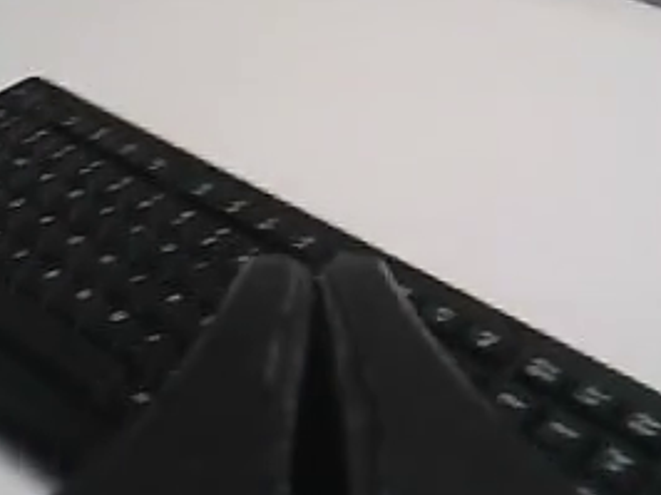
(1) Check: point <465, 364> nearer than 700 mm to camera? Yes or no?
Solution: yes
(2) Quick one: depth of point <150, 259>? (Unit: mm)
Solution: 478 mm.
(3) whether point <137, 491> is farther from the viewer than point <229, 309>
Yes or no?
Solution: no
